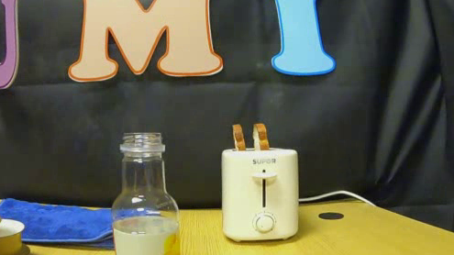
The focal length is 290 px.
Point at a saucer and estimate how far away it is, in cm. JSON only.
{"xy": [23, 254], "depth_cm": 33.9}
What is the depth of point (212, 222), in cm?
63.9
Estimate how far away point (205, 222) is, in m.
0.64
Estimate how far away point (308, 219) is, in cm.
61.2
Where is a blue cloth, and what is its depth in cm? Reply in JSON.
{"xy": [60, 225], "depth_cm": 47.5}
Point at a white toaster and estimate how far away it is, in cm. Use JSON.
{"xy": [260, 171], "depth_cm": 47.7}
